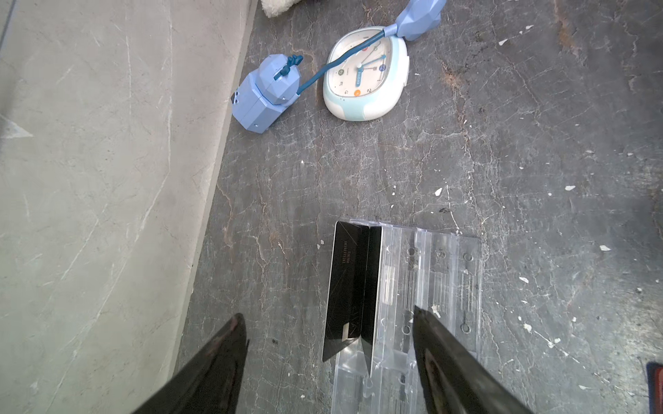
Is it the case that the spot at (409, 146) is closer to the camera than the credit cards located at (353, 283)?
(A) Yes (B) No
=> B
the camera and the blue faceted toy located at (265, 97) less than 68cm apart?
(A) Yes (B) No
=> A
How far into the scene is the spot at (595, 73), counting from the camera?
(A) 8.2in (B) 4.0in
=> A
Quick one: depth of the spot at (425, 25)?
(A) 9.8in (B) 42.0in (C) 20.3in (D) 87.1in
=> A
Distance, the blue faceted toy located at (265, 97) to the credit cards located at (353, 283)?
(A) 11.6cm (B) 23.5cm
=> B
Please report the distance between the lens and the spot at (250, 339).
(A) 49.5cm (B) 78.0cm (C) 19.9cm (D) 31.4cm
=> D
